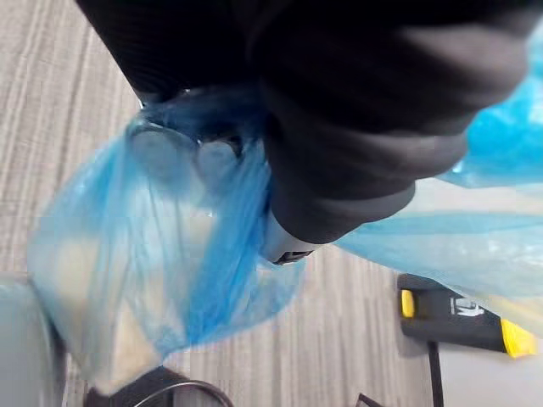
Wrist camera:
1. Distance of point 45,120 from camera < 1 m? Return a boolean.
true
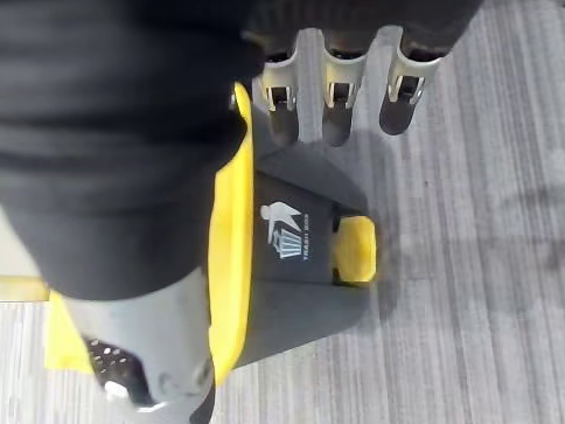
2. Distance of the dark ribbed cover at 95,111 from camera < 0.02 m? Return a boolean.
false
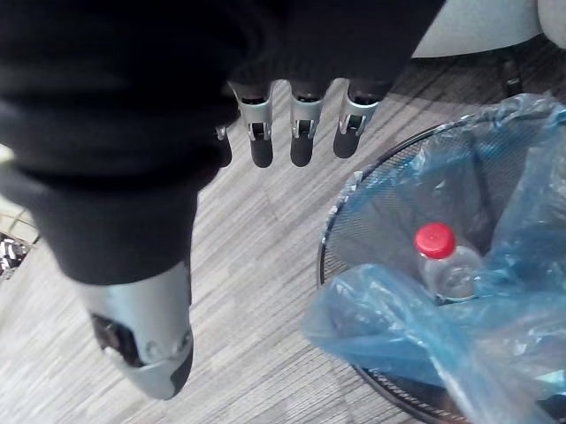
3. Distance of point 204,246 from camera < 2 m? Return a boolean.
true
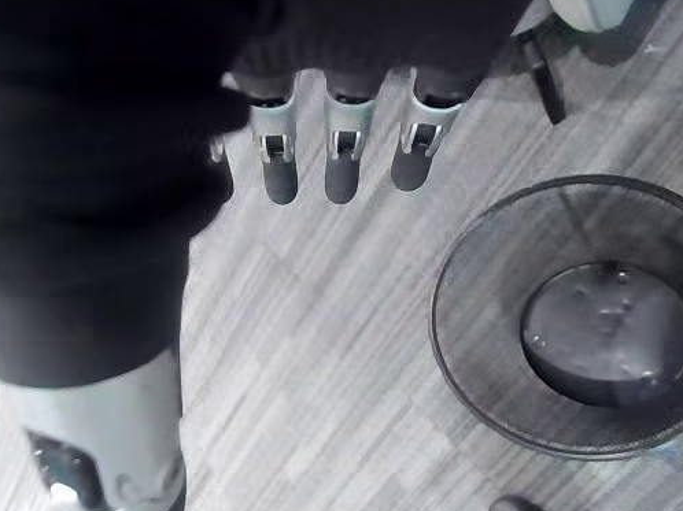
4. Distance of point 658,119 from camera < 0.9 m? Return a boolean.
true
